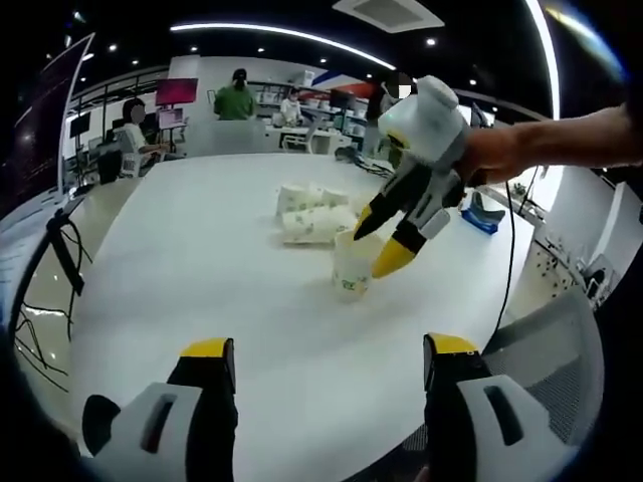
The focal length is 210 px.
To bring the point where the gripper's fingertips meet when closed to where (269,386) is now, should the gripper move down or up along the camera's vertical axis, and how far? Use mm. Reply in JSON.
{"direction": "down", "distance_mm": 96}

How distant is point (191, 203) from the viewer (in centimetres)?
46.5

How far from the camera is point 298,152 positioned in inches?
101.69

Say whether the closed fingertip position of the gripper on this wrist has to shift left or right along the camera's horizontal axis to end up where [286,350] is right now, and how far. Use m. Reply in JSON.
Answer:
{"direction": "left", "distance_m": 0.042}

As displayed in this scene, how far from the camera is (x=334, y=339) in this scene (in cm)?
23.8

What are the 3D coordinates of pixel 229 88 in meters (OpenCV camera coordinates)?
(-1.040, -1.635, 1.663)

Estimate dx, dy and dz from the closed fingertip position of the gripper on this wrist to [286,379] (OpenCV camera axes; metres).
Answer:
(-0.039, 0.092, 0.061)

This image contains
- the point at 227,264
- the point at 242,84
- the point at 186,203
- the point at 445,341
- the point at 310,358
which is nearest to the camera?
the point at 445,341

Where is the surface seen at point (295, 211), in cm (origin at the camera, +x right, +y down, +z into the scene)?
(-6.1, -6.0, 41.5)

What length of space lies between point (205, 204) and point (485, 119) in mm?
2592

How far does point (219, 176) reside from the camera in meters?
0.661

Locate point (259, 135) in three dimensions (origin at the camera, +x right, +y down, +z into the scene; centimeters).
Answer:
(-36.7, -58.4, 102.1)

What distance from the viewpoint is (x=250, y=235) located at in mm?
392

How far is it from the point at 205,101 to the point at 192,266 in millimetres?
4552

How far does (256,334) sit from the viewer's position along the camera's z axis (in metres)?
0.224

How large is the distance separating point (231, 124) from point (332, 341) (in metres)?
1.125

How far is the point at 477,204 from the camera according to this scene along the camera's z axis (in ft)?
2.288

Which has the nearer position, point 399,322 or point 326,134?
point 399,322

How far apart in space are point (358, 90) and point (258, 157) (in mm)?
5475

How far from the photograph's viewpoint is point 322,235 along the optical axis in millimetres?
373

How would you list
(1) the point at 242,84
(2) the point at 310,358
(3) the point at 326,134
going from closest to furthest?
(2) the point at 310,358
(1) the point at 242,84
(3) the point at 326,134

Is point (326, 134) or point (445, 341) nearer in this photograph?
point (445, 341)

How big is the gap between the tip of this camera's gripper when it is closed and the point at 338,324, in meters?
0.146

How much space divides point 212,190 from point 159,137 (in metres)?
3.185

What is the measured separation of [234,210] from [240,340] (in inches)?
13.28

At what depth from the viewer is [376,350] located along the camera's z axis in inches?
9.07

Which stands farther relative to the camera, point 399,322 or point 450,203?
point 399,322
